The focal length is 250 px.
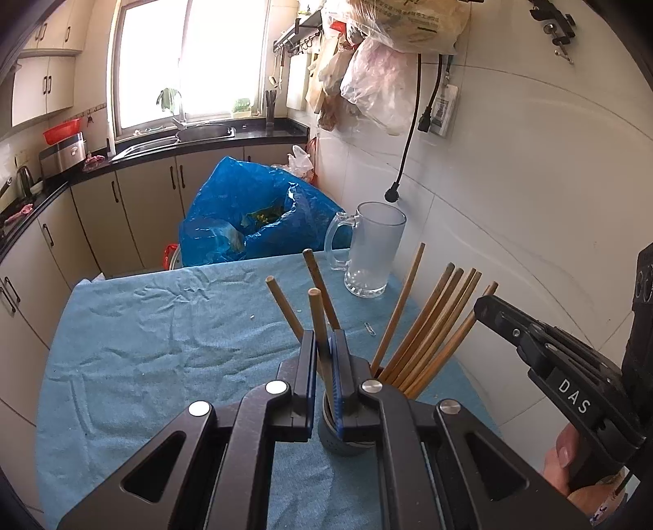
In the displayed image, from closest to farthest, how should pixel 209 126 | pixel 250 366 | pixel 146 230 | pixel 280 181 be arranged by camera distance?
pixel 250 366 → pixel 280 181 → pixel 209 126 → pixel 146 230

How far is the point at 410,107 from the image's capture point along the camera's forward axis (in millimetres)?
454

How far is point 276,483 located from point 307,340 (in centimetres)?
22.3

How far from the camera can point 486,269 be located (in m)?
0.392

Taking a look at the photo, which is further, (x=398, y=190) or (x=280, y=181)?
(x=280, y=181)

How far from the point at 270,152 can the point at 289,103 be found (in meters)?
0.433

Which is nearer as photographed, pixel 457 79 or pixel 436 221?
pixel 457 79

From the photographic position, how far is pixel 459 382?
31.6 cm

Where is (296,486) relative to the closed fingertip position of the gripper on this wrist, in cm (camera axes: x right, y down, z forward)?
(-3.0, 19.9, 6.7)

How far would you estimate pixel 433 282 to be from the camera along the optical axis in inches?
21.26

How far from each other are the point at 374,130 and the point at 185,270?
630 millimetres

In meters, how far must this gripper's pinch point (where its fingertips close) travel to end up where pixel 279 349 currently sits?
0.229

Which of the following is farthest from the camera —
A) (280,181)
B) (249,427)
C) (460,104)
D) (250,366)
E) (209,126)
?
(209,126)

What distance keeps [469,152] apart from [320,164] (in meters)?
0.827

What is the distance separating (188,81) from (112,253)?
128.1cm

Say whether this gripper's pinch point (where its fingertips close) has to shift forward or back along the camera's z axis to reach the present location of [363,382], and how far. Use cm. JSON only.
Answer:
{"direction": "back", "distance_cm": 5.0}

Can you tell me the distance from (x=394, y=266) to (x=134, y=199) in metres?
1.346

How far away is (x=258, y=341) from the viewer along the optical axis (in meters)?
0.343

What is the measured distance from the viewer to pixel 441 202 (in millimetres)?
475

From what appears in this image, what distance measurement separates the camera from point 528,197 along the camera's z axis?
282mm

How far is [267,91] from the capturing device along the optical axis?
1.311 metres

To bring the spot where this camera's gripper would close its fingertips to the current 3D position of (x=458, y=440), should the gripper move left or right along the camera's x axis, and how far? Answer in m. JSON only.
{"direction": "right", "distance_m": 0.036}

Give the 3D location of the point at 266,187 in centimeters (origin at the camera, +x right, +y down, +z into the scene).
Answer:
(-16.5, -24.4, 67.6)

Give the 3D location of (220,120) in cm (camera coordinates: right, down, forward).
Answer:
(-70.9, -104.8, 138.7)

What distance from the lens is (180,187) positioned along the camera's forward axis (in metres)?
1.127

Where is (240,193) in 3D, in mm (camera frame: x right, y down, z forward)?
(-233, -221, 649)
